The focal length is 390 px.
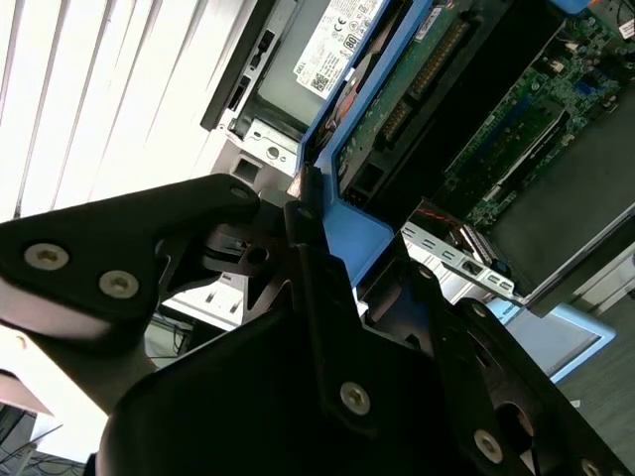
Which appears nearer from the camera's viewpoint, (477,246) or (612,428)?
(477,246)

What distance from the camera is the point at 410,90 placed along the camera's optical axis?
118 millimetres

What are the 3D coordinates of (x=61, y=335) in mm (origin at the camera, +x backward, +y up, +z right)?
(-65, -17, -43)

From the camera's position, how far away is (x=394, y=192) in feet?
0.422

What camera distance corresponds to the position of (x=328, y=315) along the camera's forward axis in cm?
7.9

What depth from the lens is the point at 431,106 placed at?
11.6 cm

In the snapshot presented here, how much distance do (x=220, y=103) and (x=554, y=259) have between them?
330 mm

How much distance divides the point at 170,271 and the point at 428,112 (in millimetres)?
85

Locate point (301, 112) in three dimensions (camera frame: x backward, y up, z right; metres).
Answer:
(-0.295, 0.093, -0.011)

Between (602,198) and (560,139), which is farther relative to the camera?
(560,139)

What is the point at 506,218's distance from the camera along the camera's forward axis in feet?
1.589

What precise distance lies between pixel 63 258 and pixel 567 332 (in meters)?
0.684

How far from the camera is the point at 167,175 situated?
49.0 cm

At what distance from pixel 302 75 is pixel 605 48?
0.333 metres

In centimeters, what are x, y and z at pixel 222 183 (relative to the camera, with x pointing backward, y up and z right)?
(-10.8, 1.4, -2.6)

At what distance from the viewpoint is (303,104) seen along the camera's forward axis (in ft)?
0.958

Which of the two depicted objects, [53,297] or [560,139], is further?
[560,139]

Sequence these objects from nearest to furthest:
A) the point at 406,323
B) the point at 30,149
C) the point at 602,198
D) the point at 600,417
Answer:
the point at 406,323
the point at 602,198
the point at 30,149
the point at 600,417

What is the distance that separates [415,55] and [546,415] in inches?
4.30

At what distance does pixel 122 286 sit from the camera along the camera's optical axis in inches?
2.71

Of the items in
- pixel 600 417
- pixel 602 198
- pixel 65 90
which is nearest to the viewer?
pixel 602 198

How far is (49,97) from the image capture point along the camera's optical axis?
440 mm
